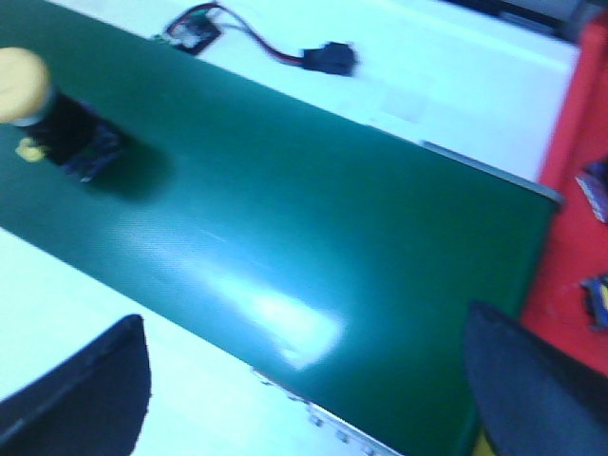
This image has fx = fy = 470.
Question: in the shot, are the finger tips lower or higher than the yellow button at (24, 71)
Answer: lower

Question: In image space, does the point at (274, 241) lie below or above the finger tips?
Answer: above

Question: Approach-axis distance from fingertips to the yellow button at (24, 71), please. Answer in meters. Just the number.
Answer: 0.123

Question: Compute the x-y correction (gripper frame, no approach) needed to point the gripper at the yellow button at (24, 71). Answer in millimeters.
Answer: 128 to the left, 58 up

